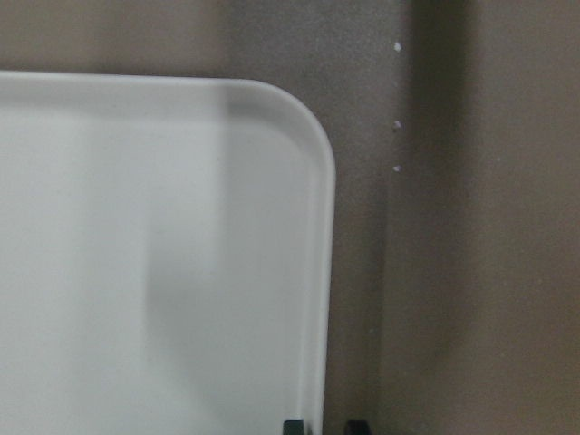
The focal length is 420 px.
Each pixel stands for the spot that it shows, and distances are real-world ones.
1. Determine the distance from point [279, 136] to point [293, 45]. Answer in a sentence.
The segment joining point [279, 136] and point [293, 45] has a length of 3.6 centimetres.
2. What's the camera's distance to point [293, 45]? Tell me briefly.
Looking through the camera, point [293, 45] is about 16.5 centimetres away.
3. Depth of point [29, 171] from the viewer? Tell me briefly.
From the lens, point [29, 171] is about 16.8 centimetres away.
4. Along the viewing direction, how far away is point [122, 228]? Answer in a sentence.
From where the picture was taken, point [122, 228] is about 16.5 centimetres away.
